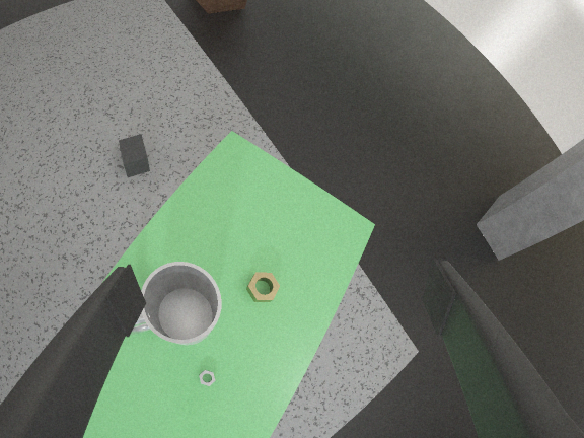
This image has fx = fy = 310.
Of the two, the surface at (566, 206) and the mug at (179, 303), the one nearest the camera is the mug at (179, 303).
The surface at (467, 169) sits 189 cm from the camera.
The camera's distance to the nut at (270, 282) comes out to 35 cm.
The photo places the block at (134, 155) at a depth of 34 cm.
